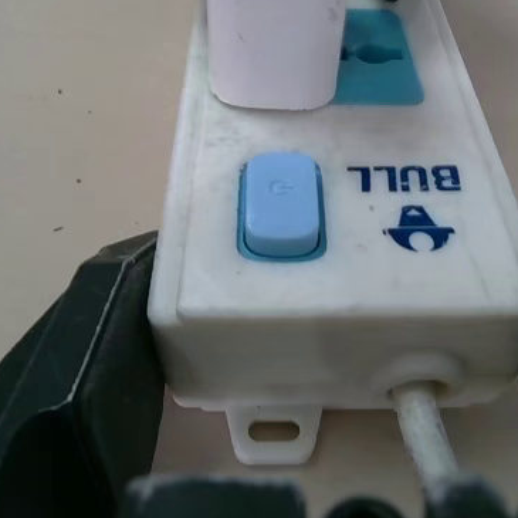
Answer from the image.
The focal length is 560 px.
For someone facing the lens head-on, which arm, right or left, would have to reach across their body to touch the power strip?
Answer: right
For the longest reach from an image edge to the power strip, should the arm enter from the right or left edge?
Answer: left
